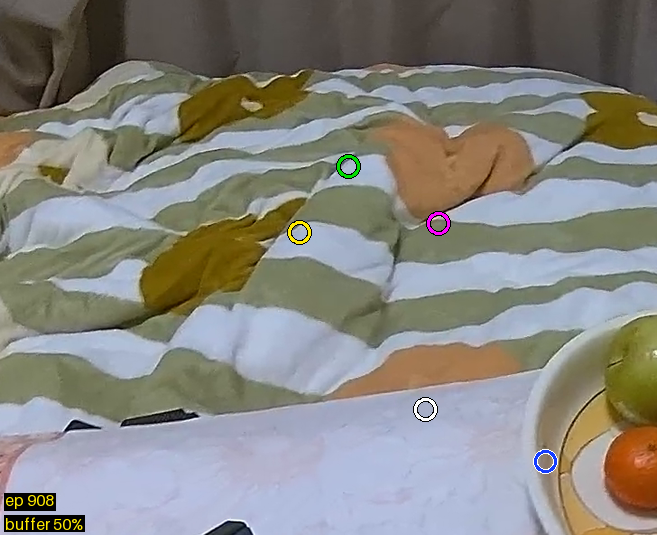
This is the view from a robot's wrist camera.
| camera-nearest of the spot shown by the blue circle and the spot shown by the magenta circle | The spot shown by the blue circle. |
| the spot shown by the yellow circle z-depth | 72.0 cm. |
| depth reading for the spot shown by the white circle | 33.5 cm. |
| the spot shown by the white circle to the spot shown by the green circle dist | 52.1 cm. |
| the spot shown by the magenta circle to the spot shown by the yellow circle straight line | 18.7 cm. |
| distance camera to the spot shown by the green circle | 81.8 cm. |
